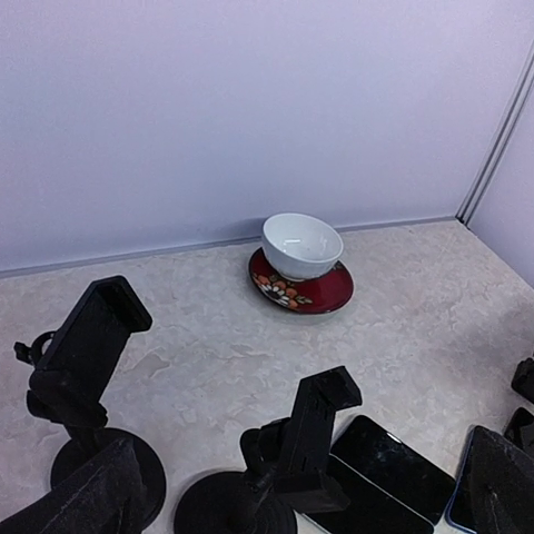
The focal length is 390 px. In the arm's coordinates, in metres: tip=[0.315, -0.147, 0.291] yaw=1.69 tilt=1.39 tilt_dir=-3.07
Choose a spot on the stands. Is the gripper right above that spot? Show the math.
Stands: at (88, 356)
Going straight down, the gripper lands: below the picture
Offset right in the picture ≈ -0.091 m
Offset up in the picture ≈ 0.064 m
Picture right, in the arm's axes = (cos(yaw), sin(yaw)) = (cos(1.69), sin(1.69)) = (-0.119, 0.993)
Picture up, in the arm's axes = (-sin(yaw), cos(yaw)) = (-0.993, -0.119)
Move = offset right * picture right + offset up * picture up = -0.091 * (-0.119, 0.993) + 0.064 * (-0.993, -0.119) = (-0.053, -0.098) m
New position = tip + move = (0.315, -0.147) + (-0.053, -0.098) = (0.262, -0.245) m
Distance to move = sqrt((-0.053)^2 + (-0.098)^2) = 0.111 m
Lined up (within 0.02 m)? 0.111 >= 0.02, so no
